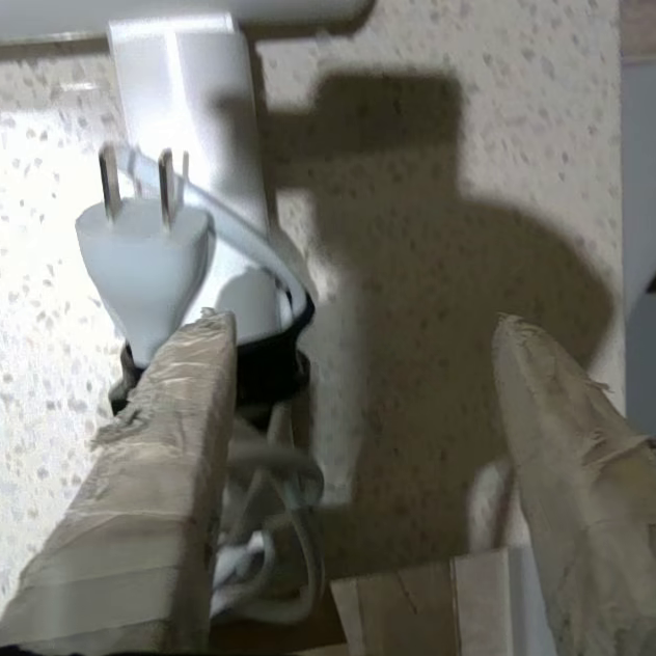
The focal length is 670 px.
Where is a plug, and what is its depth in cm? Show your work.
Pixel: (144, 237)
Edges: (89, 275), (207, 212)
Size in the image = √((207 - 89)² + (275 - 212)²) = 134 px
Actual size ≈ 3.1 cm
Distance from the camera = focal length × actual size / size in the image = 670 × 3.1 / 134 = 15.5 cm
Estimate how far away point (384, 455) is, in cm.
23.5
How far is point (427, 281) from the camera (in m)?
0.23
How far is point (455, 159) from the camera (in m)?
0.22
